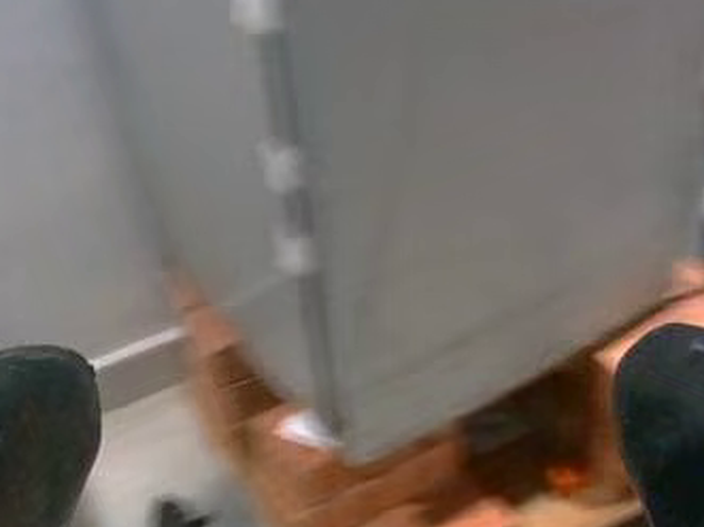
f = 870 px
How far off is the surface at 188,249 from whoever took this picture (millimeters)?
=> 966 millimeters.
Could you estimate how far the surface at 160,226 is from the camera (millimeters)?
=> 1048 millimeters.
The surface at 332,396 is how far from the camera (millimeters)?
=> 744 millimeters.
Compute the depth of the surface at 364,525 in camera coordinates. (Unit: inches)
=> 35.0 inches.
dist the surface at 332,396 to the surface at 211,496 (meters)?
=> 0.362 meters.
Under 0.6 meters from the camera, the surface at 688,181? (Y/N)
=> N.
